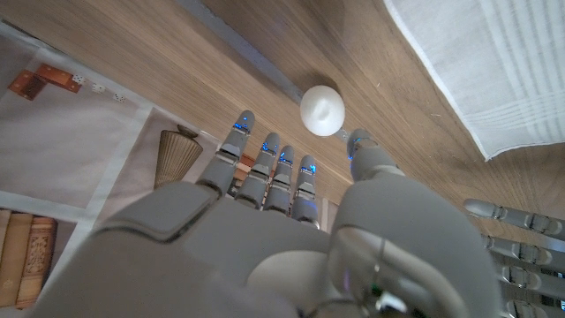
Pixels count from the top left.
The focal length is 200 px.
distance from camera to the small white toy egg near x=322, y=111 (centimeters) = 18.3
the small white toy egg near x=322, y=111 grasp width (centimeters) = 4.3
